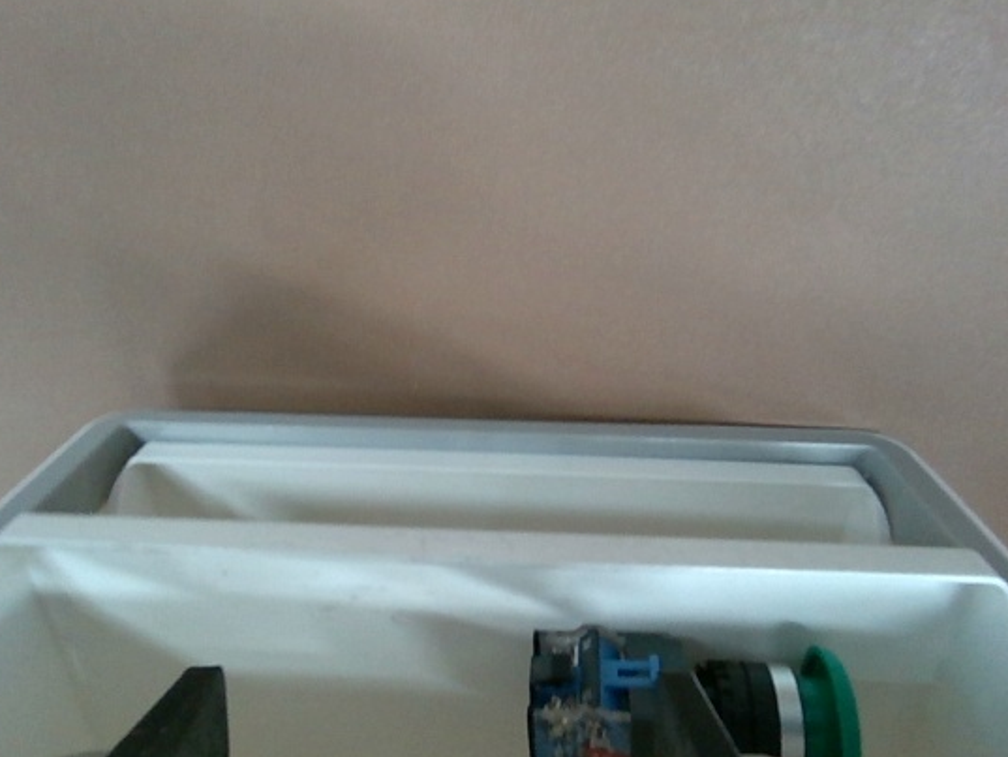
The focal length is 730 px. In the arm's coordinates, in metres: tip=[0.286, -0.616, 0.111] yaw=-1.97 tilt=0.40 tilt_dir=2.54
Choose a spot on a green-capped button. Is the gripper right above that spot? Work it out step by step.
Green-capped button: pixel (764, 718)
Where the gripper would land: (442, 709)
Gap right in the picture ~ 0.075 m
Gap up in the picture ~ -0.011 m
Picture right, in the arm's axes = (cos(yaw), sin(yaw)) = (cos(-1.97), sin(-1.97)) = (-0.389, -0.921)
Picture up, in the arm's axes = (-sin(yaw), cos(yaw)) = (0.921, -0.389)
Move = gap right * picture right + gap up * picture up = 0.075 * (-0.389, -0.921) + (-0.011) * (0.921, -0.389) = (-0.039, -0.065) m
Target = tip + move = (0.286, -0.616) + (-0.039, -0.065) = (0.247, -0.681) m
Distance to move = sqrt((-0.039)**2 + (-0.065)**2) = 0.076 m
Lined up (within 0.02 m)? 0.076 >= 0.02, so no
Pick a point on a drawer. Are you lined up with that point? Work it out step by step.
Drawer: pixel (445, 577)
Where the gripper would land: (442, 709)
Gap right in the picture ~ -0.002 m
Gap up in the picture ~ 0.015 m
Picture right, in the arm's axes = (cos(yaw), sin(yaw)) = (cos(-1.97), sin(-1.97)) = (-0.389, -0.921)
Picture up, in the arm's axes = (-sin(yaw), cos(yaw)) = (0.921, -0.389)
Move = gap right * picture right + gap up * picture up = -0.002 * (-0.389, -0.921) + 0.015 * (0.921, -0.389) = (0.015, -0.004) m
Target = tip + move = (0.286, -0.616) + (0.015, -0.004) = (0.301, -0.620) m
Distance to move = sqrt(0.015**2 + (-0.004)**2) = 0.016 m
Lined up (within 0.02 m)? 0.016 < 0.02, so yes
